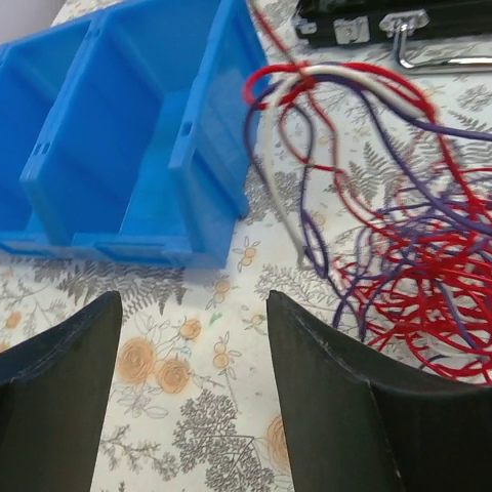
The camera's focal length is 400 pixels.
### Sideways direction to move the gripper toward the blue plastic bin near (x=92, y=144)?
left

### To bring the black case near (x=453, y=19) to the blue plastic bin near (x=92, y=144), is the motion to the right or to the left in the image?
left

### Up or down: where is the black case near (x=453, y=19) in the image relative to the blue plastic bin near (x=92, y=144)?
up

